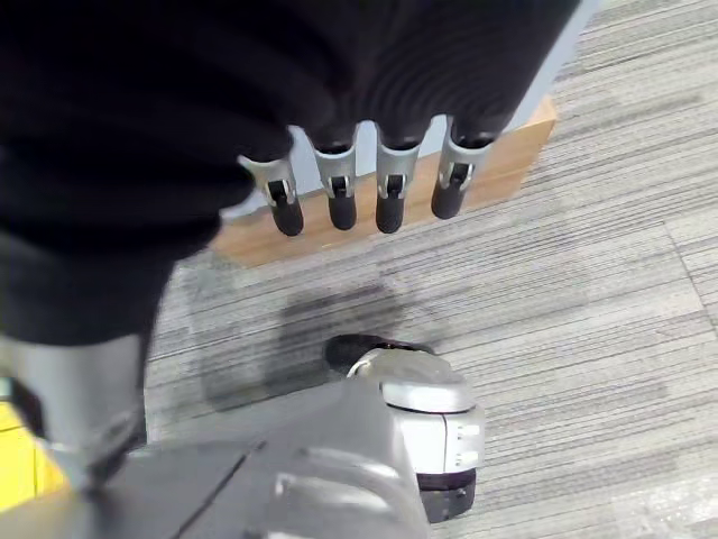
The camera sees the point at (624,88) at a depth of 0.612 m.
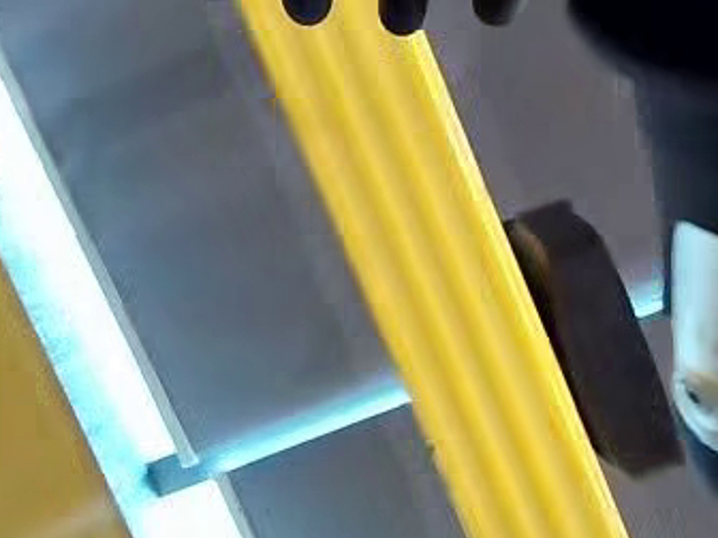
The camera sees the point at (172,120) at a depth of 1.069 m.
